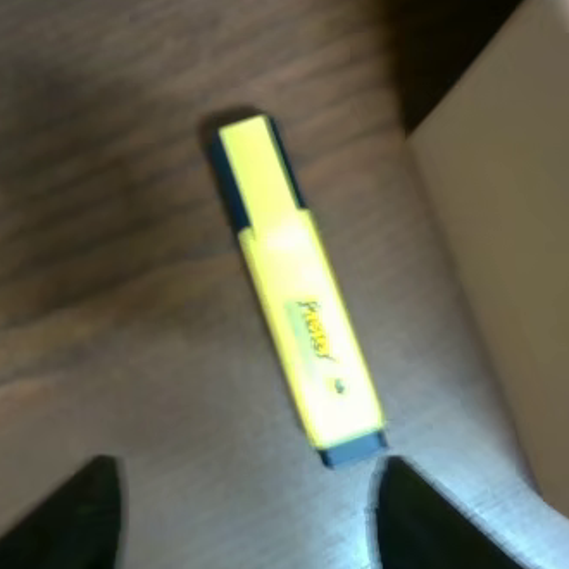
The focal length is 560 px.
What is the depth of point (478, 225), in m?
0.17
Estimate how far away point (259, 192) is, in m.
0.18
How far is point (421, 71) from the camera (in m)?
0.20
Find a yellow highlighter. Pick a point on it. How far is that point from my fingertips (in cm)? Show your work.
Where the fingertips would meet: at (238, 487), depth ≈ 9.5 cm
Yellow highlighter: at (271, 218), depth ≈ 18.0 cm
Ahead = object depth - fingertip depth = 18.0 - 9.5 = 8.5 cm
Right of the fingertips ≈ 1.0 cm
Down from the fingertips ≈ -5.6 cm
Straight-line distance = sqrt(ahead^2 + right^2 + down^2) = sqrt(8.5^2 + 1.0^2 + (-5.6)^2) = 10.2 cm
